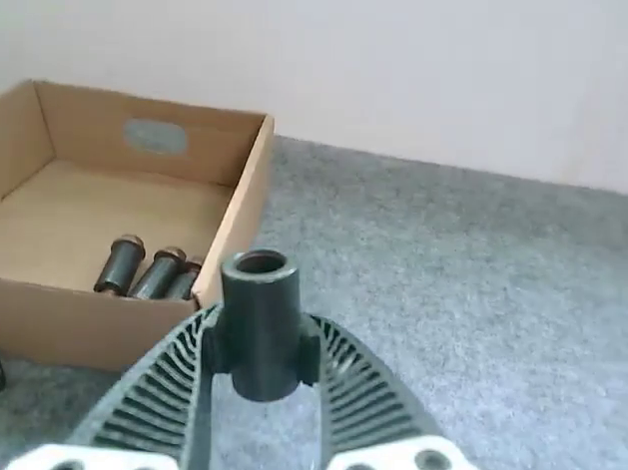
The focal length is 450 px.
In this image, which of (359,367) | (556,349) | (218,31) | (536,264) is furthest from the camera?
(218,31)

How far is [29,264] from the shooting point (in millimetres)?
288

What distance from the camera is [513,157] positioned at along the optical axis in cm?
43.5

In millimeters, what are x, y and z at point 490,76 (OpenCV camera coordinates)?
(154, -139, 393)

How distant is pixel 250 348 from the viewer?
109mm

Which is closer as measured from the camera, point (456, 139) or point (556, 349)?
point (556, 349)

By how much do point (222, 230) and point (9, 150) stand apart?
0.226 metres

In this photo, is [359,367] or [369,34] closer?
[359,367]

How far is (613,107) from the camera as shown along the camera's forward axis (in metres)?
0.391

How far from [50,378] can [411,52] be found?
0.356 meters

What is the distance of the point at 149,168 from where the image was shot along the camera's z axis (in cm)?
37.9

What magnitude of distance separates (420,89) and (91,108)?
0.912ft

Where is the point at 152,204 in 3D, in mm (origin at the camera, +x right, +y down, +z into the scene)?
(-124, -24, 348)

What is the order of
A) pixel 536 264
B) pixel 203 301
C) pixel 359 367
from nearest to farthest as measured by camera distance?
pixel 359 367
pixel 203 301
pixel 536 264

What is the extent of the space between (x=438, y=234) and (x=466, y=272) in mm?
44

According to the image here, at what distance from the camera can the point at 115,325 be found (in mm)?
204

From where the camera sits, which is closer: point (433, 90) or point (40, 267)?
point (40, 267)

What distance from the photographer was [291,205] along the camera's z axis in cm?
36.7

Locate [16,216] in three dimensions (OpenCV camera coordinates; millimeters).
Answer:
(-210, -13, 322)

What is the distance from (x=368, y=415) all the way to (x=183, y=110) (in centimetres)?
30.9

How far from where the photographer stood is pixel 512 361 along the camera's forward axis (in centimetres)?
25.9

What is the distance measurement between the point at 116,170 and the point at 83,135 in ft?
0.119

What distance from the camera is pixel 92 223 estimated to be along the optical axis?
32.5 cm
